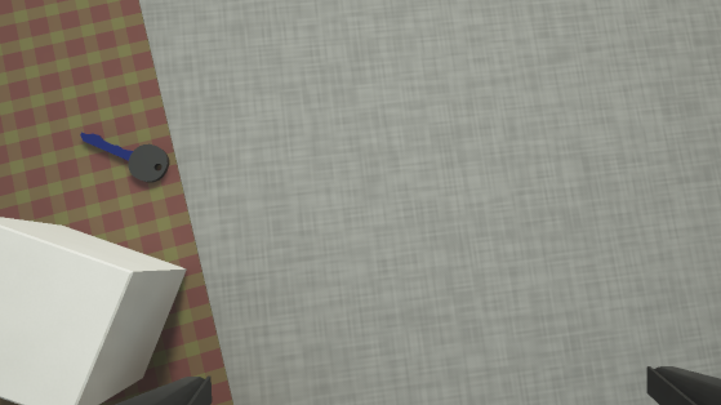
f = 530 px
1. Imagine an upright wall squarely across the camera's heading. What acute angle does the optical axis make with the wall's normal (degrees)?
83°
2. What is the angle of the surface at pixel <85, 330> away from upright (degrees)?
90°
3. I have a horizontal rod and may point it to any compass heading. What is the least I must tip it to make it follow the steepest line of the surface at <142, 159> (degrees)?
0°
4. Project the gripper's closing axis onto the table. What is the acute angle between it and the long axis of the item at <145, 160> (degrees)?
15°
